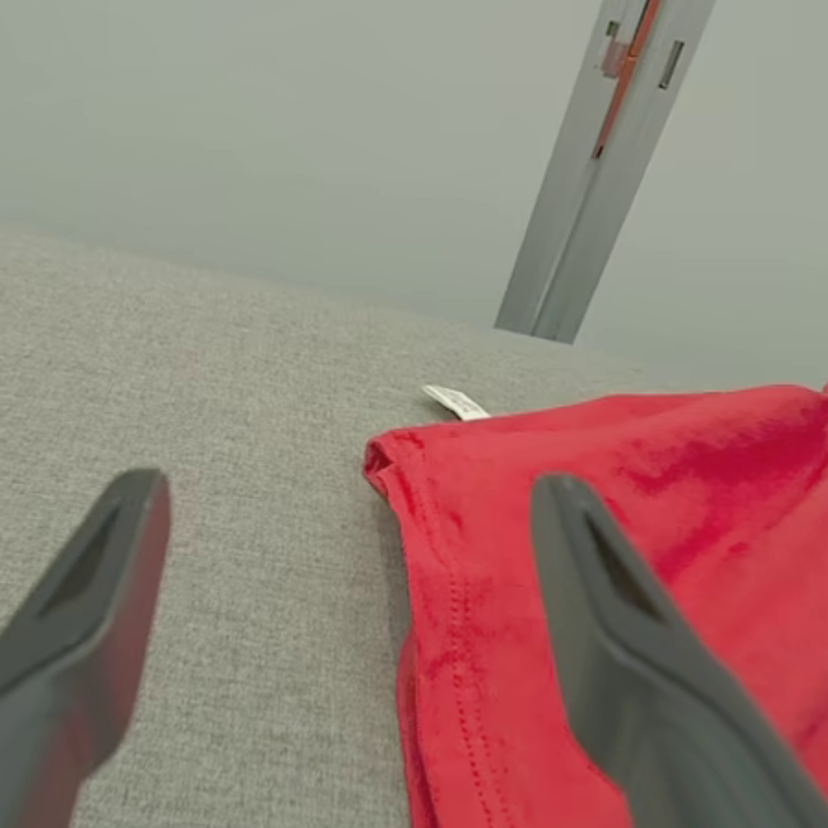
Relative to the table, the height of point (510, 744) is 1.7 cm.
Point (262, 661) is 0.0 cm above the table.
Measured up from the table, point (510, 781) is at 1.6 cm.
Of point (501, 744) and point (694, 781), point (501, 744) is lower.
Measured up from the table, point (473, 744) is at 1.5 cm.
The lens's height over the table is 19.3 cm.
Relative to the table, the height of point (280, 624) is 0.0 cm.
